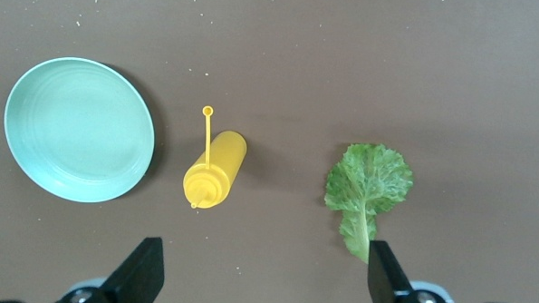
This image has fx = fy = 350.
> If the gripper were directly over the yellow bottle at [208, 180] but should be over the lettuce leaf, which way should it shift to correct the error, left or right?
Right.
> Suppose a robot labels objects in order along a horizontal pass, and the yellow bottle at [208, 180] gets a later label than the lettuce leaf. Did it start at the left or right?
Right.
